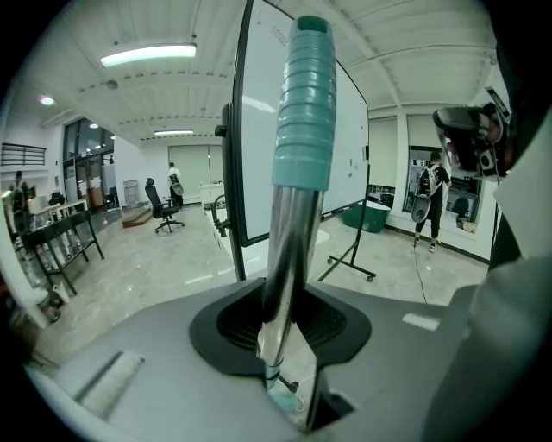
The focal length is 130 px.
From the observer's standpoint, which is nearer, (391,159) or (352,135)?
(352,135)

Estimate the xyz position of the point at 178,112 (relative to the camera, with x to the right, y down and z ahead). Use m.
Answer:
(-2.563, -2.684, 2.295)

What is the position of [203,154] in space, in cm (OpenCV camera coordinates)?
(-319.9, -266.3, 474.0)

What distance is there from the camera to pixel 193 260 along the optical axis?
5.009 feet

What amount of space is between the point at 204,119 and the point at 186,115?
1.896ft

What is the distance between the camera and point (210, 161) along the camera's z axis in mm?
5040

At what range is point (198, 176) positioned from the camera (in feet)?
16.037

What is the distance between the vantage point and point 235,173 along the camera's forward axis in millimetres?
259

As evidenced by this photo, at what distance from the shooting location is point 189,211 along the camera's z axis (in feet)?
12.842

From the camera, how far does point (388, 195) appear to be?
2.450m

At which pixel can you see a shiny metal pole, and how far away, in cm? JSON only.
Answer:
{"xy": [285, 259], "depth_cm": 7.5}

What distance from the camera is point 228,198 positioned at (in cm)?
27.4

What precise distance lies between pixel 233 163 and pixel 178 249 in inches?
87.08

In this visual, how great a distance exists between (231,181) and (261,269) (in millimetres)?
477

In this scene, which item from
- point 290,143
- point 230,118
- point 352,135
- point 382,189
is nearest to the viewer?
point 290,143

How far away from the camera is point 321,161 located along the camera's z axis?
6.3 cm

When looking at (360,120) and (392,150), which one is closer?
(360,120)

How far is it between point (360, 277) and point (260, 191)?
1506 millimetres

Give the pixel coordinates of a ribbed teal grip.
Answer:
(304,104)
